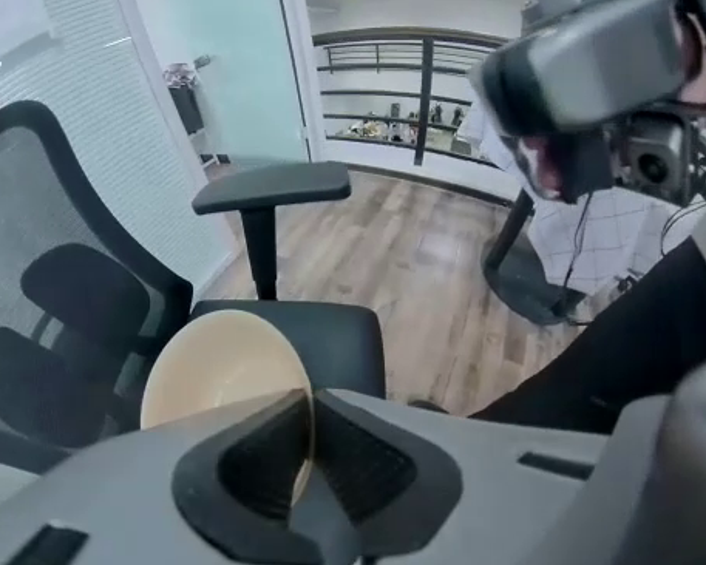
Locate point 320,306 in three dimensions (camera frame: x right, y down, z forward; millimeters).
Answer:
(-69, 52, 497)

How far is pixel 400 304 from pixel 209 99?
7.182 ft

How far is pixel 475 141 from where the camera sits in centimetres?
71.6

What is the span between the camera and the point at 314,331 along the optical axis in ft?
1.534

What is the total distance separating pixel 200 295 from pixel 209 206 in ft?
3.170

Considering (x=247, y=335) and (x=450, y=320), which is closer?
(x=247, y=335)

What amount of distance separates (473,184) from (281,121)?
4.645 ft

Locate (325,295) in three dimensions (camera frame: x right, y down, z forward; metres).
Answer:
(-0.125, 0.060, 1.053)

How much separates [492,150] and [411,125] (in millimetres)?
1244

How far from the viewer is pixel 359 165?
170.0 centimetres

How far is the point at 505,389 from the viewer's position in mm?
789

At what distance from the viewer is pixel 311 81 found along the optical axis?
1201mm

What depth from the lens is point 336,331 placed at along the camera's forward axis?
468 millimetres

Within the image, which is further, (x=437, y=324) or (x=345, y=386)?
(x=437, y=324)

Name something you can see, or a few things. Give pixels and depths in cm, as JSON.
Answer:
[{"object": "dish", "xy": [210, 377], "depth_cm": 12.1}]

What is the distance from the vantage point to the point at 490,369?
84.0cm

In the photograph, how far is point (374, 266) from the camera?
1.154 meters

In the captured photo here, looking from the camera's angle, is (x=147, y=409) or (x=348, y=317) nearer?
(x=147, y=409)
